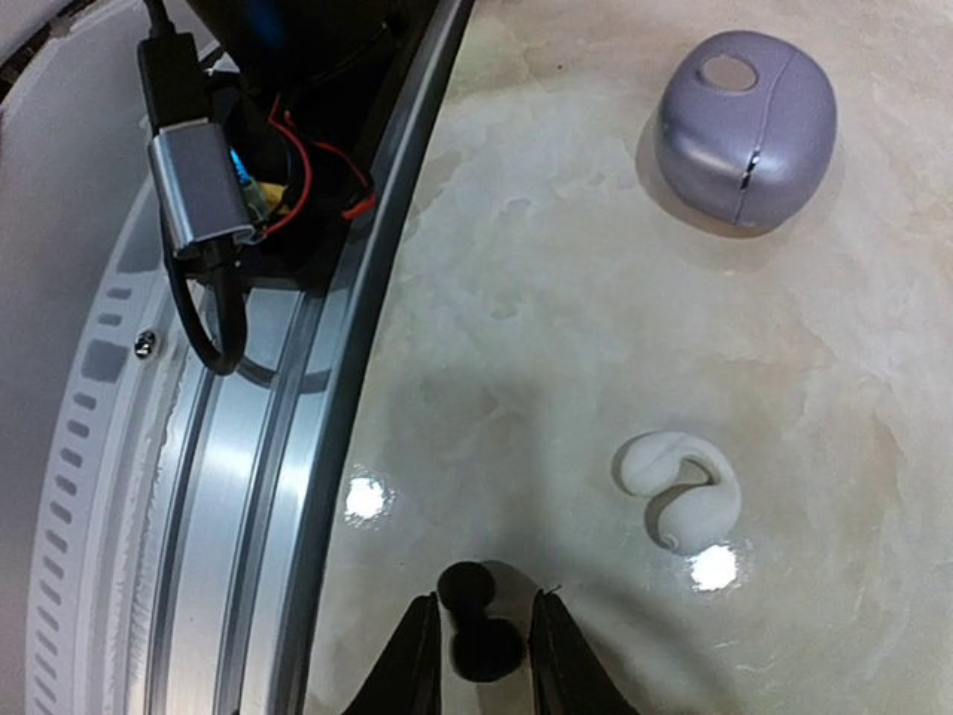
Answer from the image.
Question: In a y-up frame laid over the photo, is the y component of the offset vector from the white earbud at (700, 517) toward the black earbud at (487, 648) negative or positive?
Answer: Negative.

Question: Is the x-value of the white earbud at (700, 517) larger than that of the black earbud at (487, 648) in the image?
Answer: Yes.

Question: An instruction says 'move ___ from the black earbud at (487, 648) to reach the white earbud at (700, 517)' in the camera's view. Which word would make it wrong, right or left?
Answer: Left.

